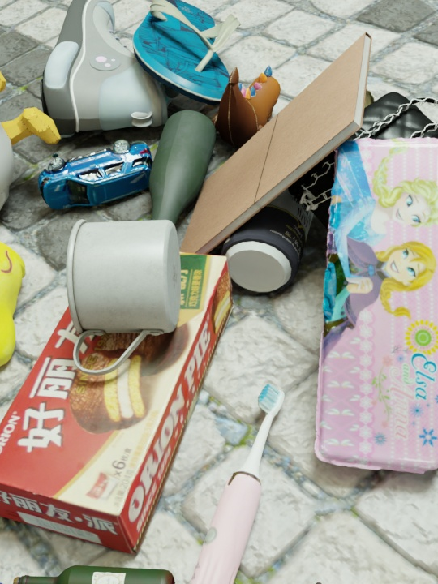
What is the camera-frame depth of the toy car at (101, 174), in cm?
75.3
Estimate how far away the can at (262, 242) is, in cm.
64.6
